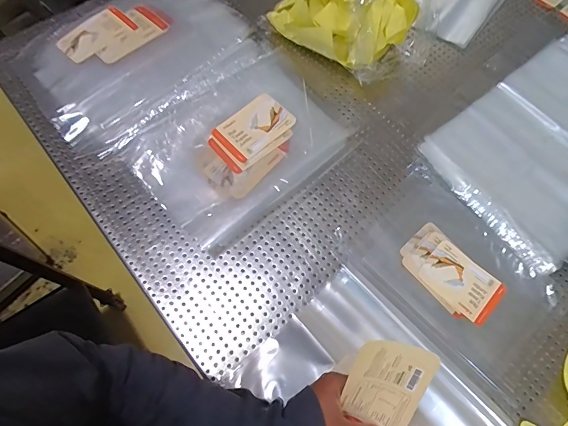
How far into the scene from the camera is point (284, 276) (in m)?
0.598

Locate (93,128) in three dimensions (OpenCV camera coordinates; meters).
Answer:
(-0.306, -0.134, 0.657)

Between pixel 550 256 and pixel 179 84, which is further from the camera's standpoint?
pixel 179 84

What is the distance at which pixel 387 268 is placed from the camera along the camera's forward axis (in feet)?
1.956

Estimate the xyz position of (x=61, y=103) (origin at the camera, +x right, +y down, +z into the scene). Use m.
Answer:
(-0.355, -0.174, 0.662)

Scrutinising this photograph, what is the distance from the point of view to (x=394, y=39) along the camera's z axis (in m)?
0.698

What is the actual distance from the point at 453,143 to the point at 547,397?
0.440m

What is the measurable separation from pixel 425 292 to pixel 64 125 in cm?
63.2

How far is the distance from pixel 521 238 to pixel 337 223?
0.314 meters

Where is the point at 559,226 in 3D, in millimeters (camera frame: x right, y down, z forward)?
(480, 23, 613)

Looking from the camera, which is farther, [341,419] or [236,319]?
[236,319]

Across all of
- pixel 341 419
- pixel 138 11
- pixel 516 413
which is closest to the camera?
pixel 341 419

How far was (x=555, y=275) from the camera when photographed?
58.3 centimetres

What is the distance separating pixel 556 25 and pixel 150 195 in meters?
0.898

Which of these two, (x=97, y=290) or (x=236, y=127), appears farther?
(x=97, y=290)

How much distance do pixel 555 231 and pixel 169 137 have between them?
0.681 meters

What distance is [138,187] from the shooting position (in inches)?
25.94

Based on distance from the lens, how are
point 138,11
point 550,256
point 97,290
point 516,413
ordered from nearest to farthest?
point 516,413, point 550,256, point 138,11, point 97,290

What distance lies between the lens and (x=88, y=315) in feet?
4.244

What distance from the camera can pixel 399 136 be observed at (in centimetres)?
69.7

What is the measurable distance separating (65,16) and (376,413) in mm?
855

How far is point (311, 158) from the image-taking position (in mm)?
660

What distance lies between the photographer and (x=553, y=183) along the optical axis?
641mm
